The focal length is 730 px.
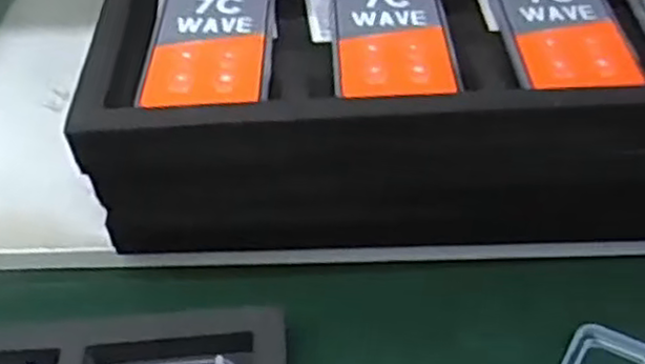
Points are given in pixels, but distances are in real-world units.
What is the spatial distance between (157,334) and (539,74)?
0.286 m

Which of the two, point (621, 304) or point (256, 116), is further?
point (621, 304)

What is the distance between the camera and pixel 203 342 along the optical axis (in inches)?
17.54

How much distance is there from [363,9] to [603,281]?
0.248 meters

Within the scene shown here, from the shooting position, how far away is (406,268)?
1.669 feet

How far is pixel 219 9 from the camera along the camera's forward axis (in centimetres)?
51.4

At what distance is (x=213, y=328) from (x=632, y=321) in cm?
27.2

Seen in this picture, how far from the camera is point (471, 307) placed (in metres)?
0.488

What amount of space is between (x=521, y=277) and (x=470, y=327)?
0.178ft

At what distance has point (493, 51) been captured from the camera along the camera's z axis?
0.477 m

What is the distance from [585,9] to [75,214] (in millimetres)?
399

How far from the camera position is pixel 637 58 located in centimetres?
45.7

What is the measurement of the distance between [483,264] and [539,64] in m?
0.142

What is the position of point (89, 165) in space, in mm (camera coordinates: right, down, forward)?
(-131, -9, 418)

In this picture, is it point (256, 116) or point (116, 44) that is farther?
point (116, 44)

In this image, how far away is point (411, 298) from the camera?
49.4cm

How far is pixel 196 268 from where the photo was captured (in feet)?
1.708

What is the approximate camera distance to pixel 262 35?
0.495m

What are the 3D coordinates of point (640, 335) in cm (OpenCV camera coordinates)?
(20.7, 10.0, 46.5)

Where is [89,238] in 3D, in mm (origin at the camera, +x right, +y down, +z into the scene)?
(-167, 41, 529)
